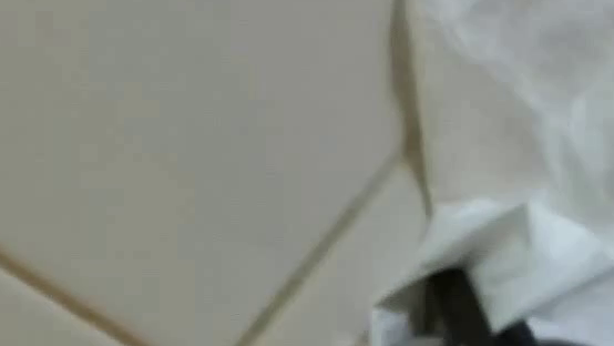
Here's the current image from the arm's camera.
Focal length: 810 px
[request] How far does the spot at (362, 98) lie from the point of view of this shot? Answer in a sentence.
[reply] Relative to the camera, the spot at (362, 98) sits at a depth of 156 mm.
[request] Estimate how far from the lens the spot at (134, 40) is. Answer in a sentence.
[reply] Along the camera's viewing axis, the spot at (134, 40) is 152 mm out.
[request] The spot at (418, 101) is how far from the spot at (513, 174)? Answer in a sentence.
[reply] A string stretched from the spot at (513, 174) to the spot at (418, 101) would measure 23 mm.
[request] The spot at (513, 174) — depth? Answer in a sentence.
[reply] The estimated depth of the spot at (513, 174) from the camera is 155 mm.
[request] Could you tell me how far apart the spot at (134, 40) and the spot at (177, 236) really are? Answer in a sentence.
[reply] The distance separating the spot at (134, 40) and the spot at (177, 236) is roughly 39 mm.
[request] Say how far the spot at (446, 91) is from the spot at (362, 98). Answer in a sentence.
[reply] The distance of the spot at (446, 91) from the spot at (362, 98) is about 16 mm.
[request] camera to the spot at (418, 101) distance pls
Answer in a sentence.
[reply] From where the picture was taken, the spot at (418, 101) is about 156 mm away.
